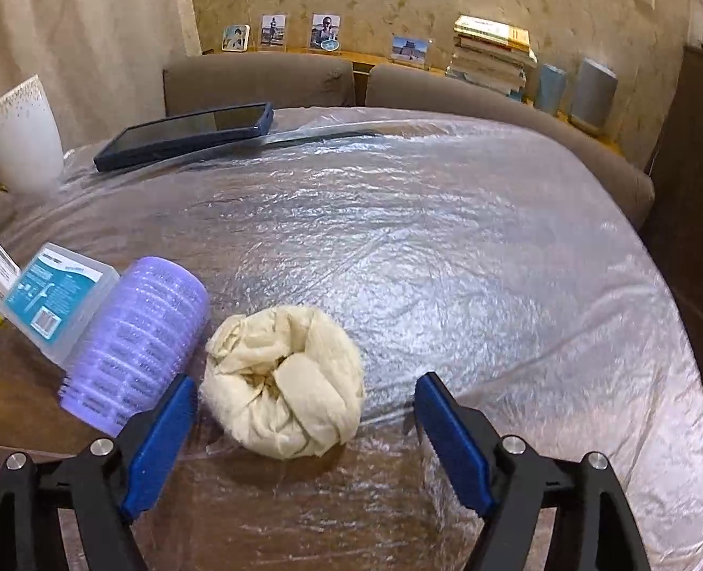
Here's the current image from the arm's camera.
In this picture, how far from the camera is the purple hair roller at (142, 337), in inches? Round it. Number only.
4
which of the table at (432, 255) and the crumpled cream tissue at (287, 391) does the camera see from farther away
table
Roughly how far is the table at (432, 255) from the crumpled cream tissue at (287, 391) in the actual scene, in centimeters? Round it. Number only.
11
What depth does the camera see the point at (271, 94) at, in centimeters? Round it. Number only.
99
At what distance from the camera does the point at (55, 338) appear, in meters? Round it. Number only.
0.10
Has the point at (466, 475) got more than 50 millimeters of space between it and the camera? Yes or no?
yes
